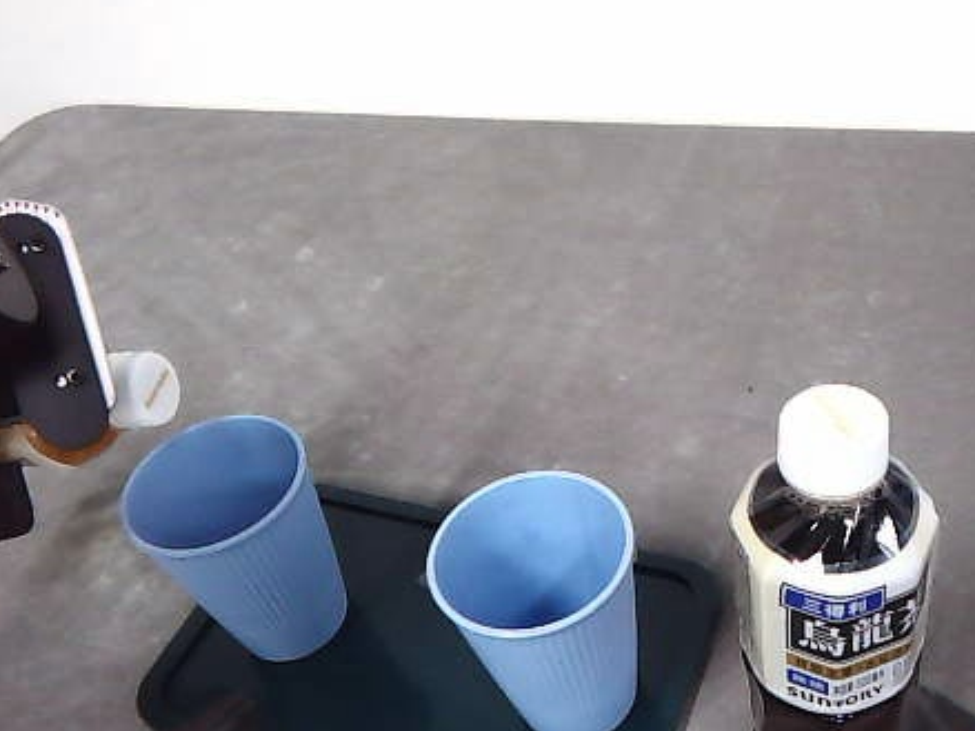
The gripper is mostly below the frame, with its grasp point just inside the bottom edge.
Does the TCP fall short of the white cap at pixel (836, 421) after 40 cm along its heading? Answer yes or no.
no
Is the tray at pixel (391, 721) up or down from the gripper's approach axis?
It's down.
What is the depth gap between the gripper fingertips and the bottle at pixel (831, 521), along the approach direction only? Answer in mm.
About 161 mm along the axis.
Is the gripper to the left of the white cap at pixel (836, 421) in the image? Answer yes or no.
yes
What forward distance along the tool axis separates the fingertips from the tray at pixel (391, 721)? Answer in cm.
Approximately 29.4 cm.
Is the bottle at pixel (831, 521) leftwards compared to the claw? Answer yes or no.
no
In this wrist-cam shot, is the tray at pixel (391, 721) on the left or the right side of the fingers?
The answer is left.
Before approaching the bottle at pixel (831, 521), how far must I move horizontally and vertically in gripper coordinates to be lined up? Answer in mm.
Go 72 mm right and 42 mm down.
